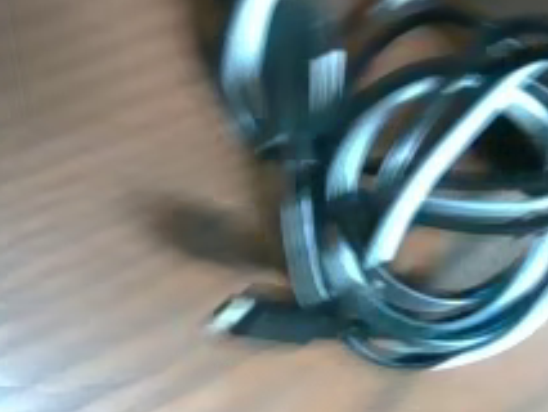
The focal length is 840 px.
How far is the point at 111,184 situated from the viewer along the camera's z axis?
0.548 feet

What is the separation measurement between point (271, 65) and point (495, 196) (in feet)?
0.198

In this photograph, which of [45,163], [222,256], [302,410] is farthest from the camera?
[302,410]

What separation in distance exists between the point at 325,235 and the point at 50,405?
6.6cm

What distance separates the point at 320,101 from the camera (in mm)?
181

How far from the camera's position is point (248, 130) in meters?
0.183

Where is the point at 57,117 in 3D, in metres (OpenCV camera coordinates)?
(-0.039, -0.016, 0.159)

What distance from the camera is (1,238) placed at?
0.155 m

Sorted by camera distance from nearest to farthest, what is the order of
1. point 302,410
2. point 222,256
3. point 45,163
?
1. point 45,163
2. point 222,256
3. point 302,410

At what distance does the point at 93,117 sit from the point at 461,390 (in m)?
0.143

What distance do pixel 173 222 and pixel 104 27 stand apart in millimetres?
41

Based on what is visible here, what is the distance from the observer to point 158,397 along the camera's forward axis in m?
0.180

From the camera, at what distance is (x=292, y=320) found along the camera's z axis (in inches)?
7.40

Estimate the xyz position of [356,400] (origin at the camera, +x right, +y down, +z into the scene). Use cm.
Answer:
(2.2, 5.2, 21.9)

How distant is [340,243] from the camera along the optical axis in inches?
7.14

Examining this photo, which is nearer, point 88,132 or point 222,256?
point 88,132

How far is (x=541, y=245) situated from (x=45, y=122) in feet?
0.416

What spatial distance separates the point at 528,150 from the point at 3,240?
12.6 cm

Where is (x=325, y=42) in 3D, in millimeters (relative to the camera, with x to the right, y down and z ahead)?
(12, -35, 183)

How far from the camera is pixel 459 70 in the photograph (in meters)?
0.191

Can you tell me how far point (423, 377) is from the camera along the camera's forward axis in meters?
0.234
